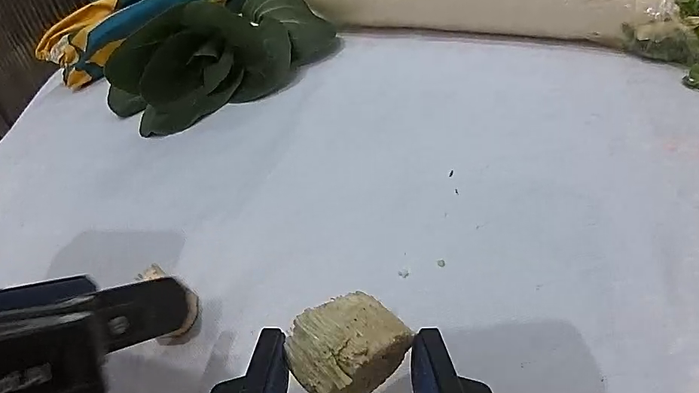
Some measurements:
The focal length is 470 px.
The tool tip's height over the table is 2.6 cm.
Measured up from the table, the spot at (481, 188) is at 0.0 cm.
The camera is 14.3 cm above the table.
